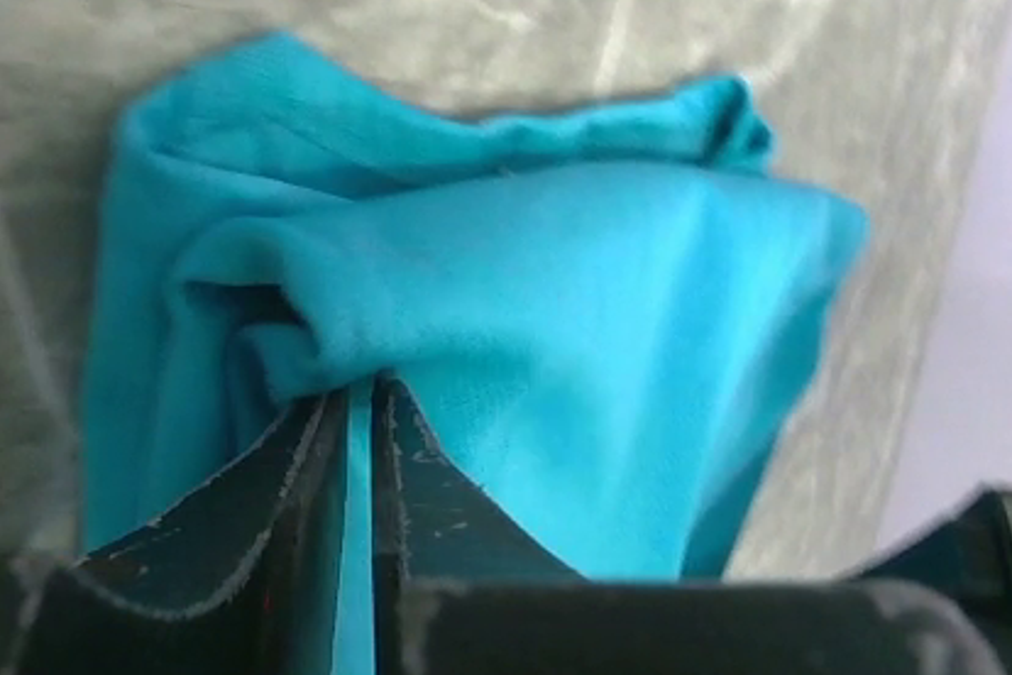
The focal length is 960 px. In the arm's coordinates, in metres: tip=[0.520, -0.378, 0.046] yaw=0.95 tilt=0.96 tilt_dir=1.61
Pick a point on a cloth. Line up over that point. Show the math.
Cloth: pixel (592, 289)
Spot straight below the gripper: (259, 353)
Error right in the image ≈ 0.060 m
Error up in the image ≈ 0.002 m
Image right, in the arm's axes = (cos(yaw), sin(yaw)) = (cos(0.95), sin(0.95)) = (0.582, 0.813)
Image up, in the arm's axes = (-sin(yaw), cos(yaw)) = (-0.813, 0.582)
Move = error right × image right + error up × image up = 0.060 × (0.582, 0.813) + 0.002 × (-0.813, 0.582) = (0.033, 0.050) m
Target = tip + move = (0.520, -0.378) + (0.033, 0.050) = (0.553, -0.328) m
Length of the move = √(0.033² + 0.050²) = 0.060 m
Already lined up (within 0.02 m)? 0.060 ≥ 0.02, so no
